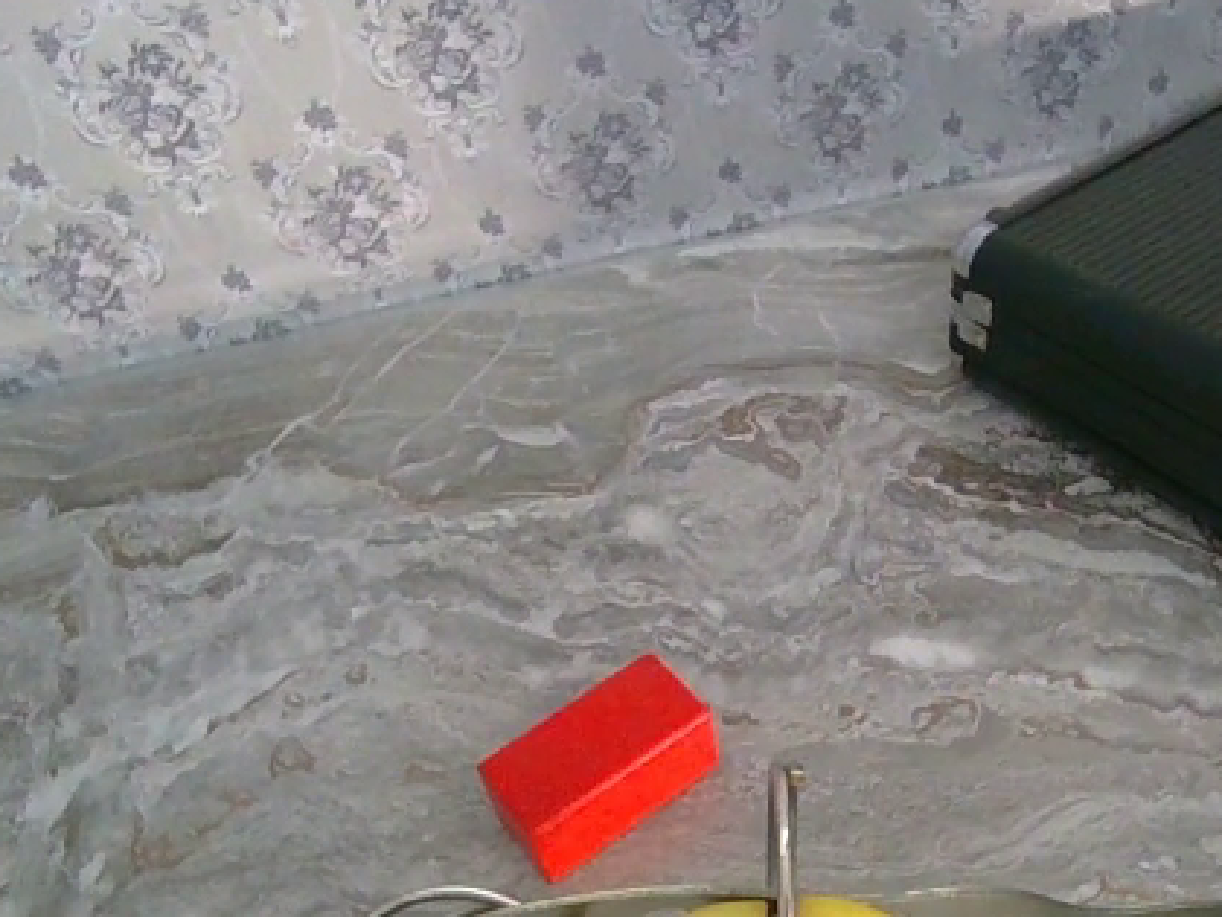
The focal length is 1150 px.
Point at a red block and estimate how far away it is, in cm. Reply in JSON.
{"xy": [597, 764], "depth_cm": 31.0}
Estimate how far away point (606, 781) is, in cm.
30.7
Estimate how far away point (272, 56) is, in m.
0.453
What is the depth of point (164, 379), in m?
0.489
